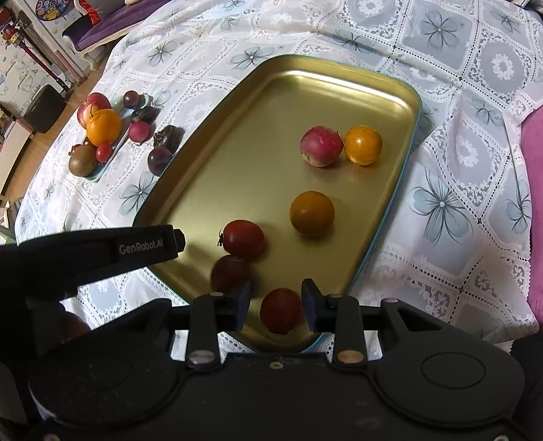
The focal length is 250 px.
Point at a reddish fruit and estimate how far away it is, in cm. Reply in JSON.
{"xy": [242, 239], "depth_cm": 20.8}
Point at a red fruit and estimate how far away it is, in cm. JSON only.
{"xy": [321, 144], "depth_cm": 21.7}
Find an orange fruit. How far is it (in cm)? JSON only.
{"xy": [362, 143], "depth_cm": 21.1}
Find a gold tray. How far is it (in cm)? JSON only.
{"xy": [242, 166], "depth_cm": 26.4}
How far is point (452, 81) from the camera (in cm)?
28.8
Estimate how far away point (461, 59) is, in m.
0.260
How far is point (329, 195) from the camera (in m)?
0.233
